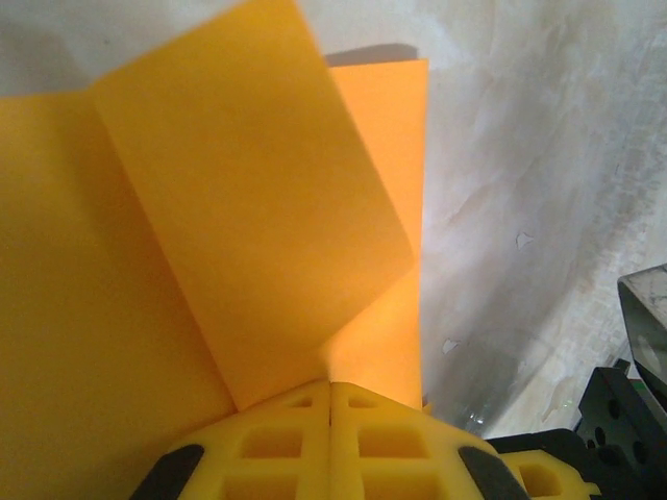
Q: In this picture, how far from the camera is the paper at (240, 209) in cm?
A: 6.6 centimeters.
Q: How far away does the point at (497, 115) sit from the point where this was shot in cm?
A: 11.6 centimeters.
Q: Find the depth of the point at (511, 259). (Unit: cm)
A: 15.0 centimeters.
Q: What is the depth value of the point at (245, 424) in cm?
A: 7.2 centimeters.
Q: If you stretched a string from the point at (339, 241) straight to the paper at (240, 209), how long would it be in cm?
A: 2.4 centimeters.
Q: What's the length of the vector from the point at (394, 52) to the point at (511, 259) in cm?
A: 9.7 centimeters.
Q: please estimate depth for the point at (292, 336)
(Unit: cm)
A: 8.1 centimeters.
